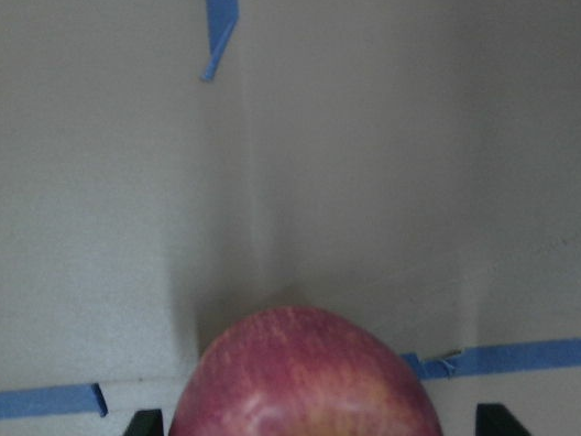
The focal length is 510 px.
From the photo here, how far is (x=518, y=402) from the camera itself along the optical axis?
0.573 ft

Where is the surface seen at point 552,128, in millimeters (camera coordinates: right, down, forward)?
(84, -29, 166)

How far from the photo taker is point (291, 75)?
0.163m

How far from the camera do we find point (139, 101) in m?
0.162

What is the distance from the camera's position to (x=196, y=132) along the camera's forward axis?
16.4 centimetres

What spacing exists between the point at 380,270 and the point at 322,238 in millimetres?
22

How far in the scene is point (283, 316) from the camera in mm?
146

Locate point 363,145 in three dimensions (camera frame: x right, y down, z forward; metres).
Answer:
(0.023, -0.023, 0.165)

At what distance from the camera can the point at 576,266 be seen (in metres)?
0.171

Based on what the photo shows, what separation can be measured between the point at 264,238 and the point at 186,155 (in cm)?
3.7

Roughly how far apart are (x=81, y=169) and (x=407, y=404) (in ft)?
0.396

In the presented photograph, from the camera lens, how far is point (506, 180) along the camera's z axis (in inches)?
6.59

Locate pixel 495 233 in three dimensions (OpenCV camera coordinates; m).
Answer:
(0.067, 0.005, 0.169)

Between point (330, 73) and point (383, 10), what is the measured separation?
0.025 metres

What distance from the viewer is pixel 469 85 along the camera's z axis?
16.4 centimetres

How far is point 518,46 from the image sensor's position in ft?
0.537

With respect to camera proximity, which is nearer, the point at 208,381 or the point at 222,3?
the point at 208,381

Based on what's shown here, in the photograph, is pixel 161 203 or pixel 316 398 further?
pixel 161 203

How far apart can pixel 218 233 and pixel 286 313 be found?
1.44 inches

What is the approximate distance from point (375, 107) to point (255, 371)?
0.090 m

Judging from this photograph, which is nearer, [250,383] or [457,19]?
[250,383]
